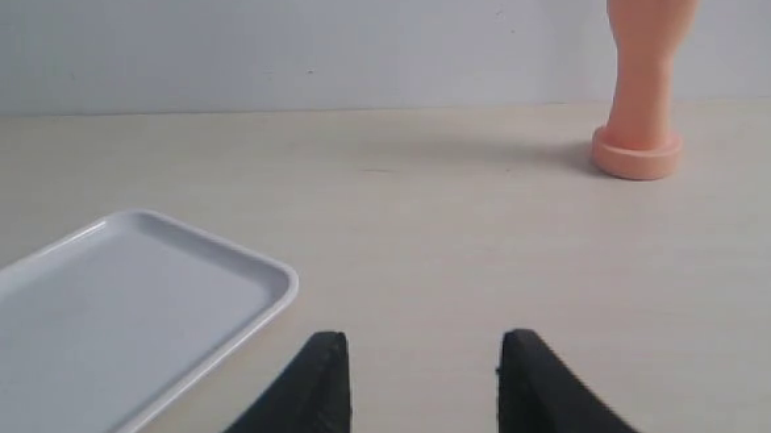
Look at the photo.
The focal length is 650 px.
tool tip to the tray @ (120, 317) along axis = 26 centimeters
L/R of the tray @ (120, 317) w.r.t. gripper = left
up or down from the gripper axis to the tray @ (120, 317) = down
